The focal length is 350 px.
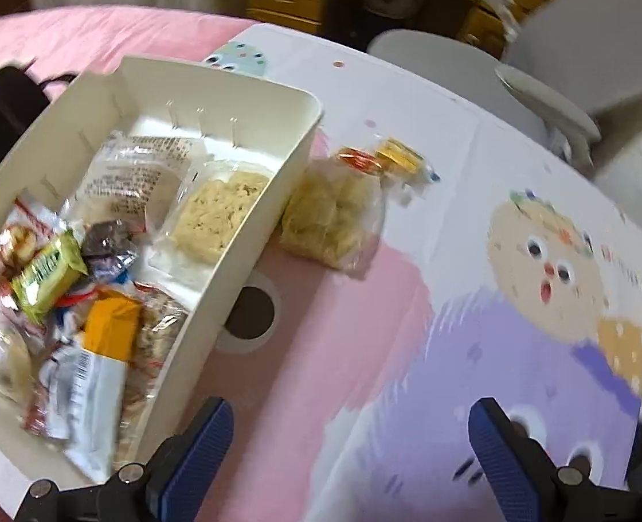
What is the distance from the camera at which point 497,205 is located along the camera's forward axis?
331 mm

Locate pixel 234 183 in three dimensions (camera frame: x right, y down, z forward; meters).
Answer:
(-0.069, -0.062, 0.269)

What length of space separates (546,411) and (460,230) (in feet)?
0.614

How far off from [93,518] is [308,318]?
0.215 metres

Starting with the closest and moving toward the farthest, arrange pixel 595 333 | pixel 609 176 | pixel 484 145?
pixel 595 333, pixel 484 145, pixel 609 176

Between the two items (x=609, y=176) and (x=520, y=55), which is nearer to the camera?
(x=609, y=176)

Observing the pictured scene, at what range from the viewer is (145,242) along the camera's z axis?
0.254 metres

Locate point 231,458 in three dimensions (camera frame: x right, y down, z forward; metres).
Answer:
(-0.066, 0.136, 0.214)

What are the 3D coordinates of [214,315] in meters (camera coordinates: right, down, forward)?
(-0.067, 0.033, 0.210)

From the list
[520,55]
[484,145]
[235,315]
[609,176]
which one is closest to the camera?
[235,315]

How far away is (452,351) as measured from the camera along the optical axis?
0.863 feet

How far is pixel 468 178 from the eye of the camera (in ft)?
1.112

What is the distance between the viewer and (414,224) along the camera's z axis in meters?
0.306

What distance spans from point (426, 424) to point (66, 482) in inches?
10.34

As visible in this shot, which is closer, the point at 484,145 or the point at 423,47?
the point at 484,145

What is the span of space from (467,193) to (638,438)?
0.354m

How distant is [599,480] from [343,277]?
13.36 inches

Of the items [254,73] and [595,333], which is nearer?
[595,333]

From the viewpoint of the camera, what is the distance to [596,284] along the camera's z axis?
31.2cm

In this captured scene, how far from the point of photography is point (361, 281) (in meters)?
0.278

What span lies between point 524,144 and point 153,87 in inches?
16.77

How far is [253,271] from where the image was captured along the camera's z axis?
27.1 centimetres

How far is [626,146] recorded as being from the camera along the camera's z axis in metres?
0.440
